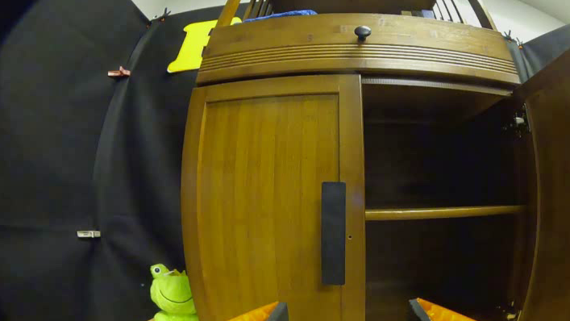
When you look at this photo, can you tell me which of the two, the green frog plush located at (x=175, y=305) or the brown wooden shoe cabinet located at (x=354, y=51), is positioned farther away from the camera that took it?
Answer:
The green frog plush is farther.
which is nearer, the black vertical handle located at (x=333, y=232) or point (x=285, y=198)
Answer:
The black vertical handle located at (x=333, y=232) is closer.
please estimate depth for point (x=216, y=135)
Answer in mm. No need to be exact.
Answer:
I'd say 408 mm.
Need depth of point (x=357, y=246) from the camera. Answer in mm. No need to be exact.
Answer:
332 mm, roughly.
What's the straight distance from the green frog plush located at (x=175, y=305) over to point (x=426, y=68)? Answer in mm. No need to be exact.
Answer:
About 731 mm, straight-line.
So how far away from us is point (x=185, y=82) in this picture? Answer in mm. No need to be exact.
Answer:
Roughly 966 mm.
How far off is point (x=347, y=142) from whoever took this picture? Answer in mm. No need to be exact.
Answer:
362 mm or so.
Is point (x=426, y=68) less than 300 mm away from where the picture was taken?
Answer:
No
